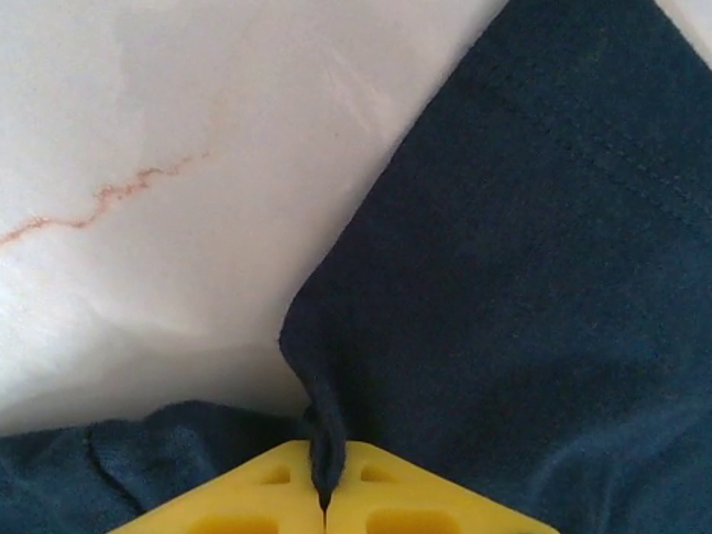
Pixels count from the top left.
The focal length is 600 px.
The spot at column 311, row 292 — depth? Use cm. A rough figure will do. Return JSON. -> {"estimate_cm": 10}
Please report the distance between the lens and the spot at column 465, row 249. Use cm. A rough figure will do. Return JSON. -> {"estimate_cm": 10}
Please compute the straight-line distance between the spot at column 96, row 232 and the spot at column 11, row 463. Use cm. A rough figure will do. Return JSON. -> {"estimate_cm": 4}
What's the distance from my viewpoint to the spot at column 463, row 47? Use cm. A rough figure will do. Return JSON. -> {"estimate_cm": 9}
Please compute the straight-line distance between the spot at column 202, row 37 and the spot at column 161, row 408. Use cm. A rough figure will do. Return JSON. -> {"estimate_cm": 6}
distance from camera to the spot at column 161, row 408? Use cm. A rough figure will do. Return JSON. -> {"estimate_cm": 10}
Depth of the spot at column 11, row 463 from the viewer? Use cm. A rough figure will do. Return JSON. -> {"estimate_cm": 9}
